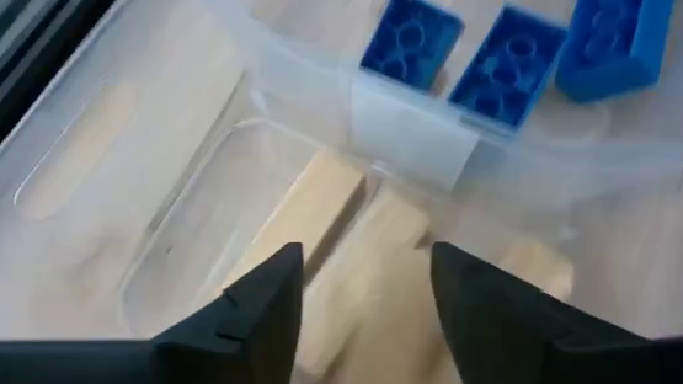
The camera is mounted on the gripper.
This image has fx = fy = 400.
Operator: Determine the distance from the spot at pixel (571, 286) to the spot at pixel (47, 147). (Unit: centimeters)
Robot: 25.7
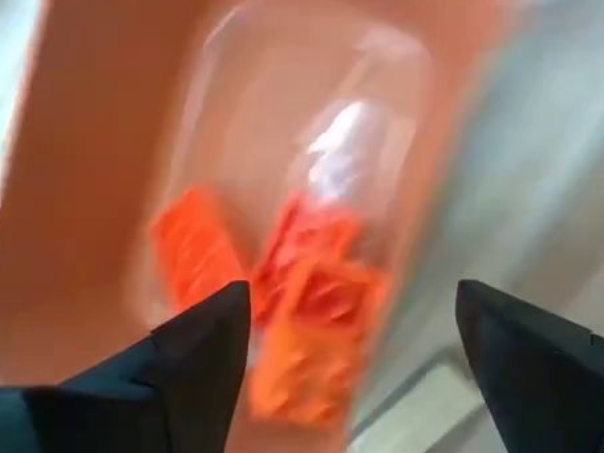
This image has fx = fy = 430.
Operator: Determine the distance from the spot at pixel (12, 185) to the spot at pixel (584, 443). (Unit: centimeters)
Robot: 18.1
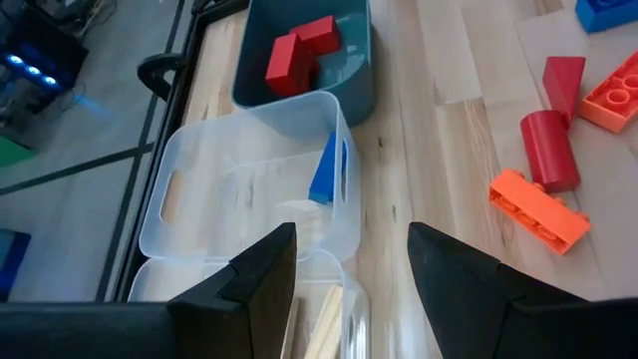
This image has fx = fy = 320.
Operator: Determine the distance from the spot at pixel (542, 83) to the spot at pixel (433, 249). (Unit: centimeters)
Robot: 28.8
